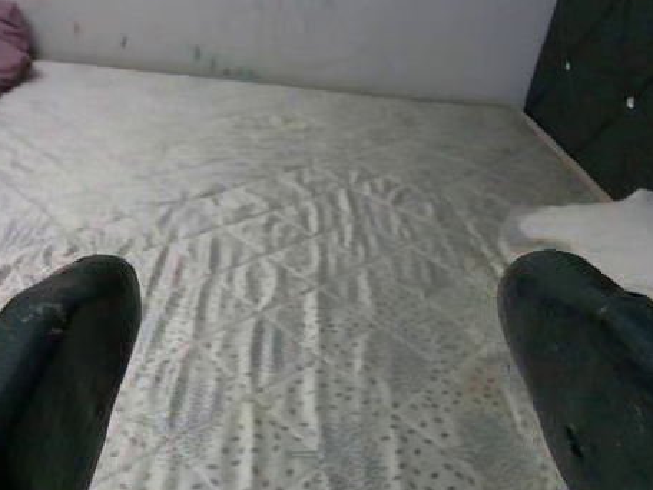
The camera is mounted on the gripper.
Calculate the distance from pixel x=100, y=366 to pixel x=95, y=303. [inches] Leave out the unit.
0.4
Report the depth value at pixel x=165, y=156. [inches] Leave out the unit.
40.2
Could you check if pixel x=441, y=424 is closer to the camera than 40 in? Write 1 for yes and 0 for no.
1
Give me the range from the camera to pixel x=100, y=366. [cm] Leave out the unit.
8.4
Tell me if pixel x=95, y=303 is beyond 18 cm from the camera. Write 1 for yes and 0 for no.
0
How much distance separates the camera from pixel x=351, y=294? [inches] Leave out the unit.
29.6
